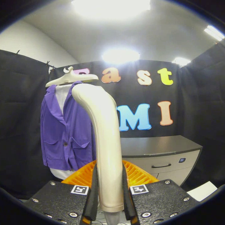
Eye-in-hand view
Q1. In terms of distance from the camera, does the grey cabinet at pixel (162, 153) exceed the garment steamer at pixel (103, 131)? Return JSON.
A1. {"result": true}

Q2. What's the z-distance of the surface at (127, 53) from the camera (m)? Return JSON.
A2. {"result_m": 2.575}

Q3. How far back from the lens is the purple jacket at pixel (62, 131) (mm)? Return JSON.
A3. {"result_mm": 497}

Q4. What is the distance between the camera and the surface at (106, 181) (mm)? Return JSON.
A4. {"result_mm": 85}

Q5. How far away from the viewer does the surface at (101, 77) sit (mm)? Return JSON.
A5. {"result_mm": 1124}

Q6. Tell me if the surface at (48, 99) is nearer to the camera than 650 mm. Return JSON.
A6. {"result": true}

